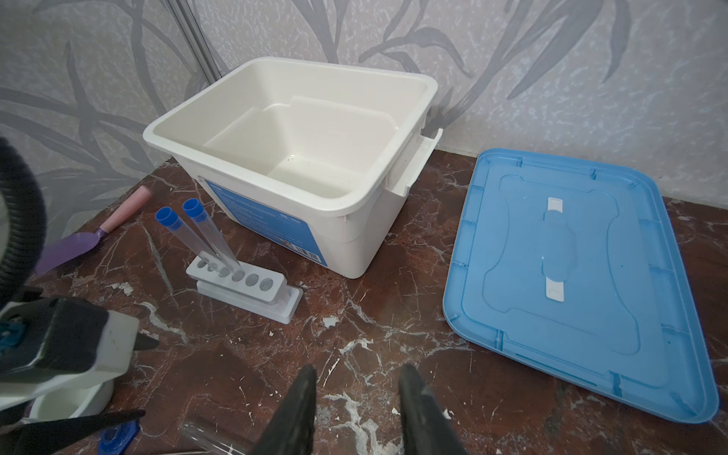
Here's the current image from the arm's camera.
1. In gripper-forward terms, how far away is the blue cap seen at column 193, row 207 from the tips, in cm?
About 16.9 centimeters
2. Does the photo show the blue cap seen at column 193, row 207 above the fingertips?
Yes
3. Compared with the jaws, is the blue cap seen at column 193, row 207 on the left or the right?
Left
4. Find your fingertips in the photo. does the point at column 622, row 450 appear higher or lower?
Lower
